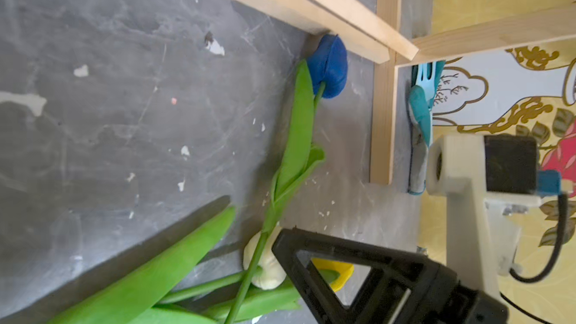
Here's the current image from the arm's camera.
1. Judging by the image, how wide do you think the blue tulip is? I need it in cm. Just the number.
3.1
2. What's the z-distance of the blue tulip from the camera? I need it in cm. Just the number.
21.2
